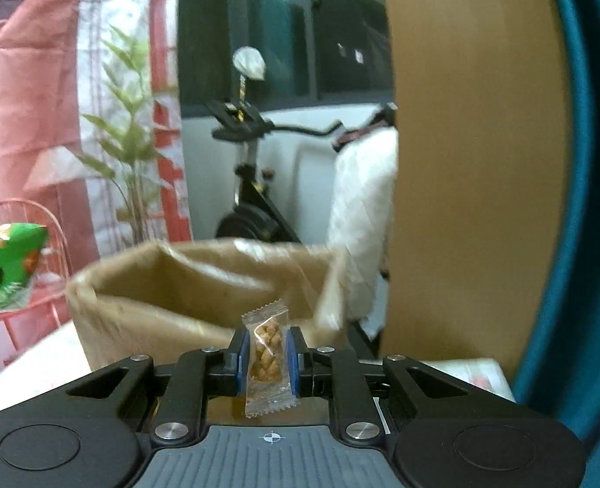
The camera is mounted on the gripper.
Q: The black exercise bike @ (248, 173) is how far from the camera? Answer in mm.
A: 1377 mm
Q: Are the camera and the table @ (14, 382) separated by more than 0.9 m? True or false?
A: false
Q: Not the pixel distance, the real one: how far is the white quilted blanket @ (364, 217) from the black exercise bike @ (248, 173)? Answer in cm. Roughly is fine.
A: 73 cm
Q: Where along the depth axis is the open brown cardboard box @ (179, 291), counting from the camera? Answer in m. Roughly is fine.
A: 0.51 m
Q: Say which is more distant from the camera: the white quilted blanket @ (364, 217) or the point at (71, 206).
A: the point at (71, 206)
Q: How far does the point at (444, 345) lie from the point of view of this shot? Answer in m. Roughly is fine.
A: 0.59 m
